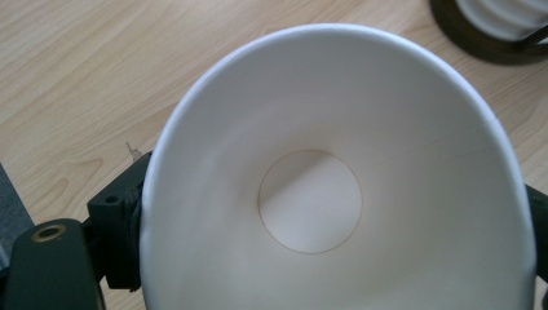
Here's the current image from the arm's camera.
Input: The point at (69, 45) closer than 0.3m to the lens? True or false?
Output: True.
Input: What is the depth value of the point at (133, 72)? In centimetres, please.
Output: 19.7cm.
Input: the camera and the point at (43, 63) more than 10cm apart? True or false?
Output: True.
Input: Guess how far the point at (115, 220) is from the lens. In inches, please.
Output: 2.5in.
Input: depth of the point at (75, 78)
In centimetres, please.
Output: 19.6cm.
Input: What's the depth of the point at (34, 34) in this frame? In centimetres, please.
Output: 20.4cm.
